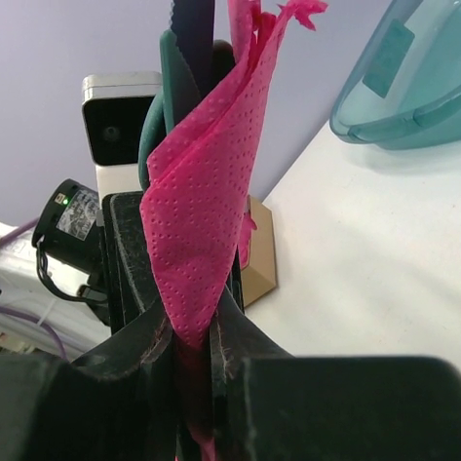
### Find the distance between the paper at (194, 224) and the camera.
~8.7 centimeters

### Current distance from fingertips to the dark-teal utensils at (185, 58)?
~8.8 centimeters

